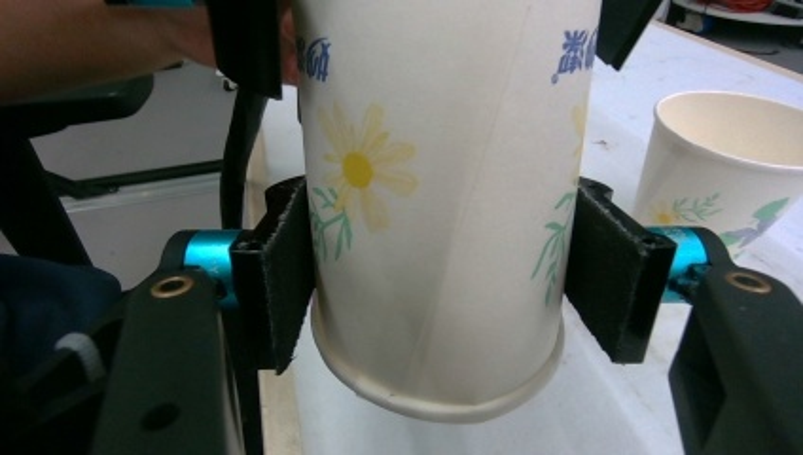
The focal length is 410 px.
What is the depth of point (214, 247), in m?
0.080
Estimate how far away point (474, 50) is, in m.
0.065
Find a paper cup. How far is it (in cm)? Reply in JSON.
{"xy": [444, 88], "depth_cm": 6.8}
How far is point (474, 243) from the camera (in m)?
0.077
